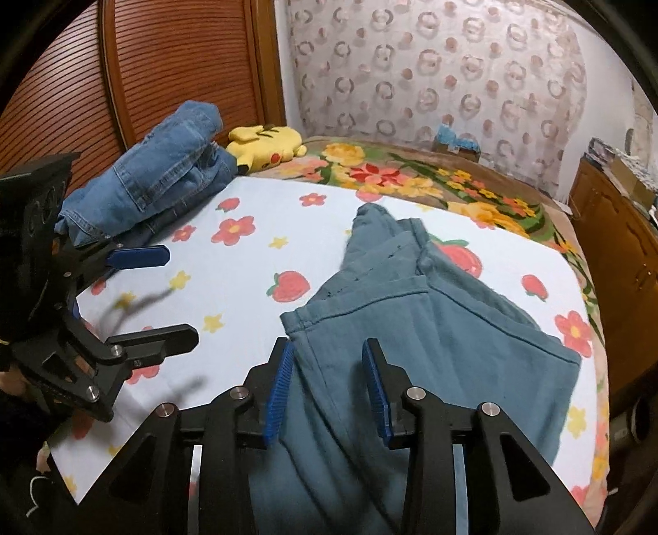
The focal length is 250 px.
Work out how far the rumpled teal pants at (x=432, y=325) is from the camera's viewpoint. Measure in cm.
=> About 16.2 cm
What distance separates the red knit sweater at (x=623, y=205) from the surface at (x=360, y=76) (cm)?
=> Not visible
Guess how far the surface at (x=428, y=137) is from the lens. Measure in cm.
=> About 153.9 cm
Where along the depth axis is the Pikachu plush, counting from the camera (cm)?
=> About 89.9 cm
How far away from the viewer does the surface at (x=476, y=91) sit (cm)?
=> About 113.0 cm
